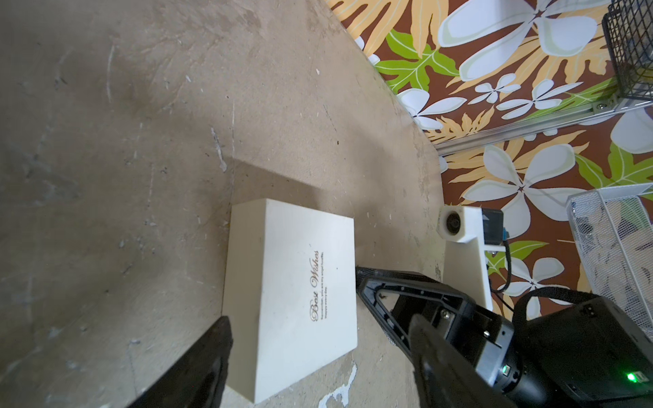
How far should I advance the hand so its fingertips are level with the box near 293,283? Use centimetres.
3.5
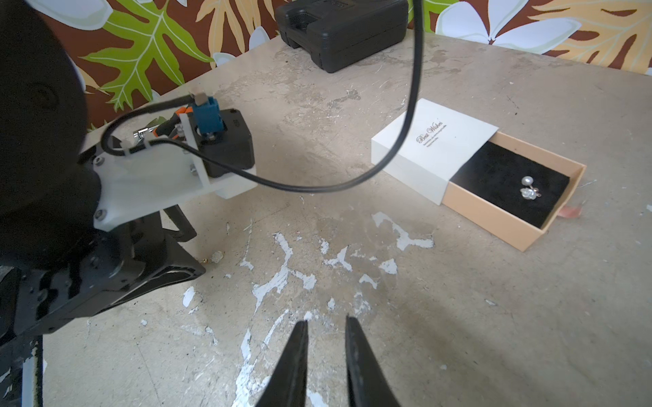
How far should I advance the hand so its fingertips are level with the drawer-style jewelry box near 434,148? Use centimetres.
16.5
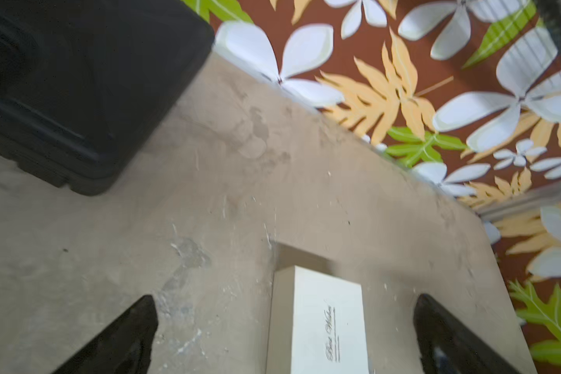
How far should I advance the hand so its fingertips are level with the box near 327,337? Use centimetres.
7.9
